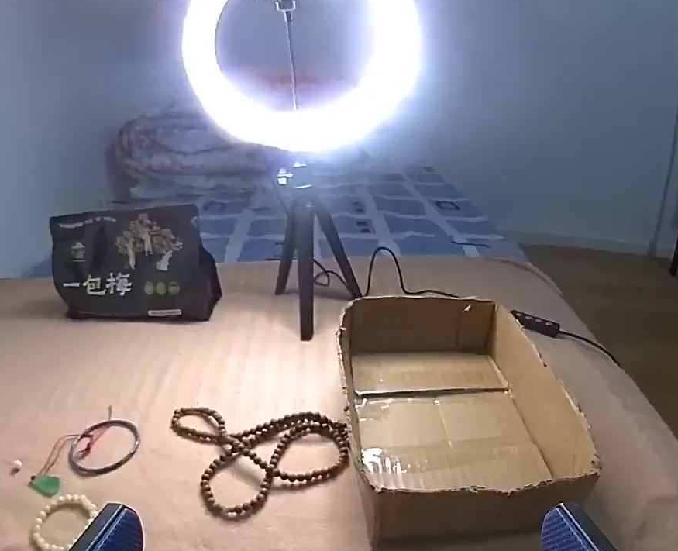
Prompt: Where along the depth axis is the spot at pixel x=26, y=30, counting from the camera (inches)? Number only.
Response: 30.3

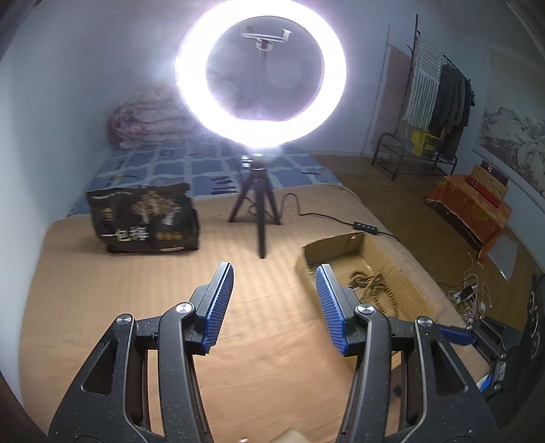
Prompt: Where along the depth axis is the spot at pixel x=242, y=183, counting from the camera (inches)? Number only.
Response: 26.5

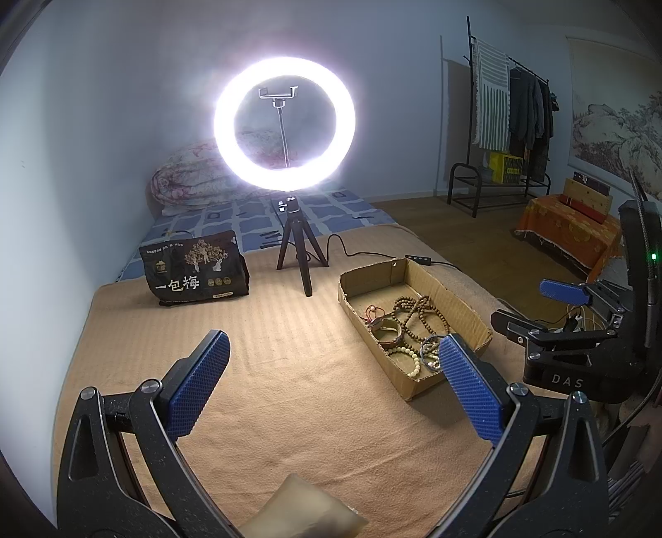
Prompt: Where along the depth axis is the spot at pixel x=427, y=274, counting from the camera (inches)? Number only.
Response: 18.7

